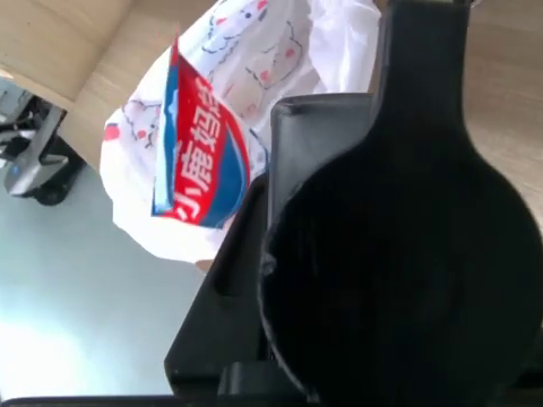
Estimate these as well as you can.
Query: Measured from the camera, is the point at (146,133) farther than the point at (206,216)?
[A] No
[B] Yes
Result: [B]
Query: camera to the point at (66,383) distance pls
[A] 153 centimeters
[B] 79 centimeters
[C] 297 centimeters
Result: [A]
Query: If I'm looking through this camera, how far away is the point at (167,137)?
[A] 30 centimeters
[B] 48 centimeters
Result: [A]
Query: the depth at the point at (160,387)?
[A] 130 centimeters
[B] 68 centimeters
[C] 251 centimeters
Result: [A]
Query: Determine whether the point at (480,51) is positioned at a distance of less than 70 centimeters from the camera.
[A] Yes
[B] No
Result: [A]
